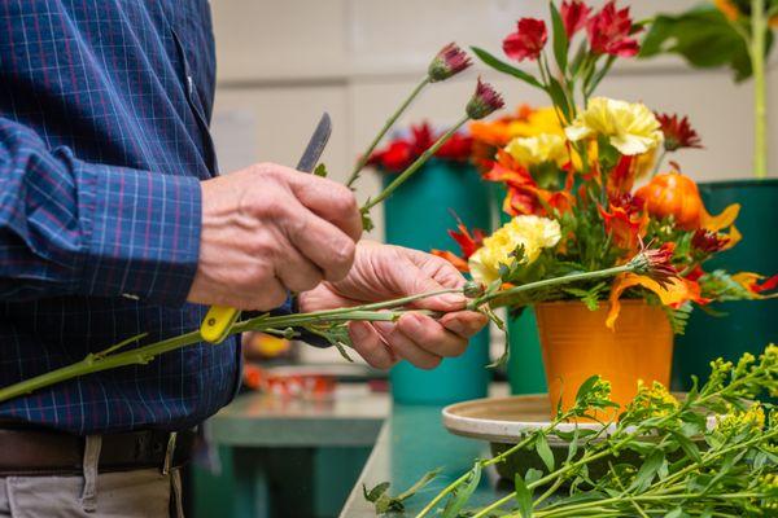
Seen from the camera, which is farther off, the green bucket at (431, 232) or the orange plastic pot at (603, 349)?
That would be the green bucket.

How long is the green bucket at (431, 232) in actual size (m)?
That's around 0.336 meters.

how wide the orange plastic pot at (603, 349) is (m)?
Looks like 0.113 meters.

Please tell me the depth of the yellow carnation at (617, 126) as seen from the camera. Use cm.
131.4 centimeters, roughly.

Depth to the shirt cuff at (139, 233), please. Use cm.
108.2 centimeters from the camera.

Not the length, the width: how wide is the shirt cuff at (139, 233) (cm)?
Probably around 10.2 centimeters.

